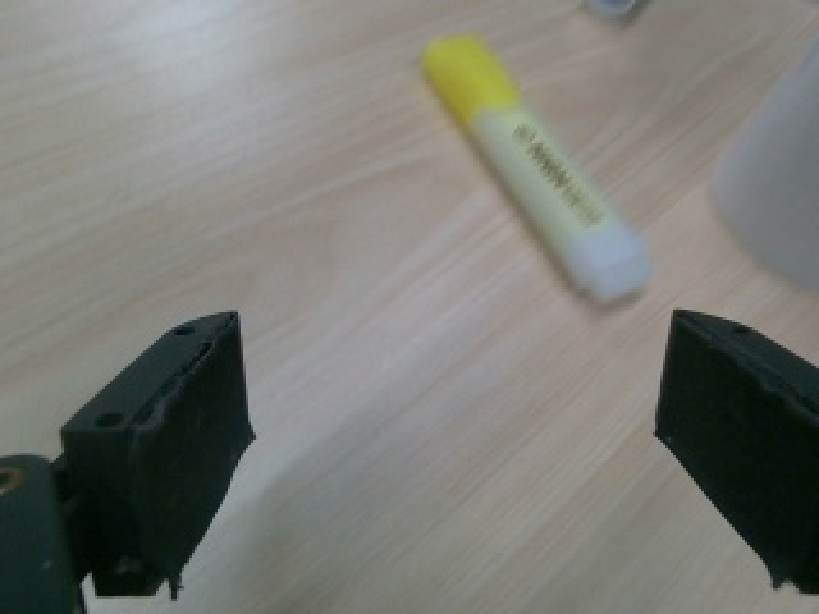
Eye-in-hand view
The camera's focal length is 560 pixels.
Grasp planning: width of the yellow highlighter?
A: 4.2 cm
B: 2.3 cm

B

Camera-to-yellow highlighter range?
A: 17.4 cm
B: 10.0 cm
C: 30.3 cm
D: 5.8 cm

A

